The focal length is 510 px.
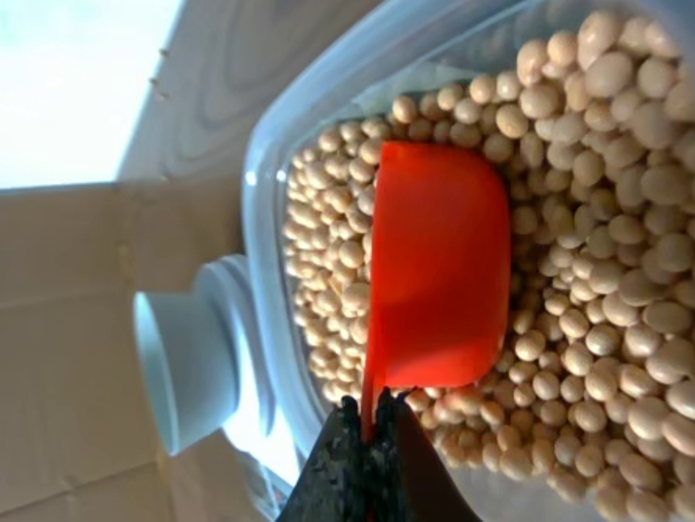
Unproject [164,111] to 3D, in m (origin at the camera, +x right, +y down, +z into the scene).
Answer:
(-0.207, -0.169, 0.577)

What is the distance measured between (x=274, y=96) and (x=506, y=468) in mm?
269

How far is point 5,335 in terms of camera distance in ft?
3.194

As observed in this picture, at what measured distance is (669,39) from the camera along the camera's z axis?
73 millimetres

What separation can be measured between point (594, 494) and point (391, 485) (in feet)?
0.201

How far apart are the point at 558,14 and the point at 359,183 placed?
7.5cm

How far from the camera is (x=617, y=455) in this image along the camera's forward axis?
10.0cm

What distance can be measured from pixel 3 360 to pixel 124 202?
1.239 feet

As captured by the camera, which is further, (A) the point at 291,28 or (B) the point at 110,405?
(B) the point at 110,405

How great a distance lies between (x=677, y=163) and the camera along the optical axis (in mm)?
80

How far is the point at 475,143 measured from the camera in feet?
0.382

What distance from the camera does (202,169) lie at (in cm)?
48.3

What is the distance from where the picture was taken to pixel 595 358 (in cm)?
10.7

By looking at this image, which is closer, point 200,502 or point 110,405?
point 200,502

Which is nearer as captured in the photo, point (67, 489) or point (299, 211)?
point (299, 211)

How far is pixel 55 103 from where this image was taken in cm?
63.1

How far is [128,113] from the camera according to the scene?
2.316 feet

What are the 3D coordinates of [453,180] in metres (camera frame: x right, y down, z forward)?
(0.022, -0.017, 0.107)

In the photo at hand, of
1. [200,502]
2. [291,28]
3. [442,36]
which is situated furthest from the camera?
[200,502]

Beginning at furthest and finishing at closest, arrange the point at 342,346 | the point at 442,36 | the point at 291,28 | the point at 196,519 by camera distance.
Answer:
the point at 196,519, the point at 291,28, the point at 342,346, the point at 442,36

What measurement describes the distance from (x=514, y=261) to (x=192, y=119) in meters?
0.436

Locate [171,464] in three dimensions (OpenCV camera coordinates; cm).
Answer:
(-33.9, 39.3, 97.6)

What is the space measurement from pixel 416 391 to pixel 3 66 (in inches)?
22.77
